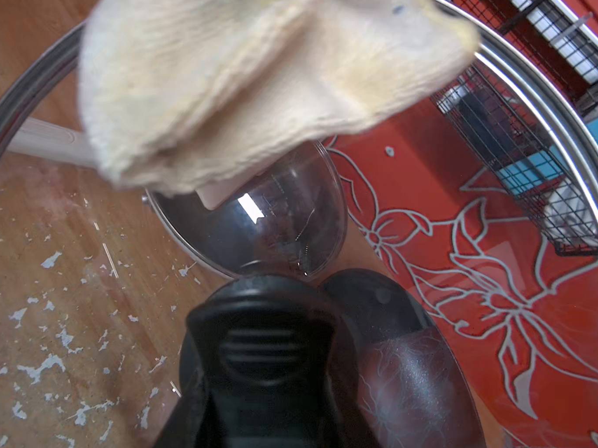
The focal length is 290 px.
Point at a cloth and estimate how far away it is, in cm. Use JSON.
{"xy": [246, 52], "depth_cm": 7.9}
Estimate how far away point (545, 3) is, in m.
0.35
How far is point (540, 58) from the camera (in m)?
0.37
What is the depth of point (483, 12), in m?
0.40
